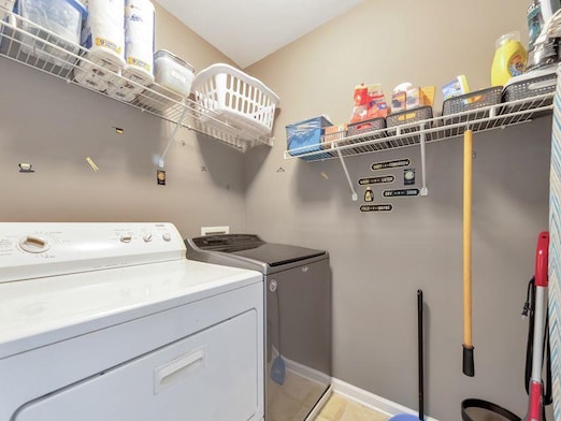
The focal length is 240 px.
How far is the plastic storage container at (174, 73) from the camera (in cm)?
123.1
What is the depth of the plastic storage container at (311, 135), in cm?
153.4
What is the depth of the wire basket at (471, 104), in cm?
105.2
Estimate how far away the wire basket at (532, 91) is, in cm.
92.7
